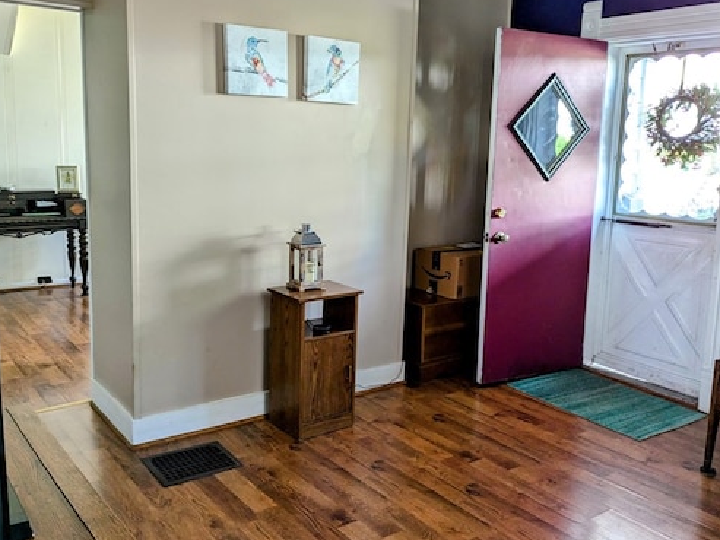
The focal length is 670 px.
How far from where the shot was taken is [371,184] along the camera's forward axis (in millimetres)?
3680

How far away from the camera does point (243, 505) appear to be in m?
2.64

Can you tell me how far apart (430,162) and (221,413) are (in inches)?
78.6

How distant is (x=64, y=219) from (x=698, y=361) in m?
4.88

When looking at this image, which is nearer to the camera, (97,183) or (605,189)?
(97,183)

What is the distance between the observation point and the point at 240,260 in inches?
129

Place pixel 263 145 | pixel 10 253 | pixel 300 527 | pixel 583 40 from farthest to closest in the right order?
pixel 10 253 → pixel 583 40 → pixel 263 145 → pixel 300 527

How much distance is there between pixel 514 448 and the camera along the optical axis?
3.19 m

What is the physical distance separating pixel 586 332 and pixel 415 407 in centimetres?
142

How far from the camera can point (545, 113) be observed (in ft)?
12.8

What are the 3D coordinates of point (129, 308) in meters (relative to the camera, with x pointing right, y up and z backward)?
(-1.04, -0.17, -3.06)

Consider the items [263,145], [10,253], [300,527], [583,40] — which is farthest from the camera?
[10,253]

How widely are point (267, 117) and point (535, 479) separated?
2.05m

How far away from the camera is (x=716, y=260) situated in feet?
11.7

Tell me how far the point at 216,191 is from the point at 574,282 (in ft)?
7.71

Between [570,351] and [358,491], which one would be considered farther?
[570,351]

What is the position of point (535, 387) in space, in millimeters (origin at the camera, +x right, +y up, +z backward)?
(1039, -696, -4001)

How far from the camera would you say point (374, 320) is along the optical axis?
3.85 meters

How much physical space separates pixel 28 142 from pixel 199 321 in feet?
12.1

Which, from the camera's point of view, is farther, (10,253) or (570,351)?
(10,253)

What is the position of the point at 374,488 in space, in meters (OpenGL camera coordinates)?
(0.06, -0.90, -2.79)

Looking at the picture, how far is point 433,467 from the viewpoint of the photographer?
9.78 feet

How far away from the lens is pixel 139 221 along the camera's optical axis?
117 inches
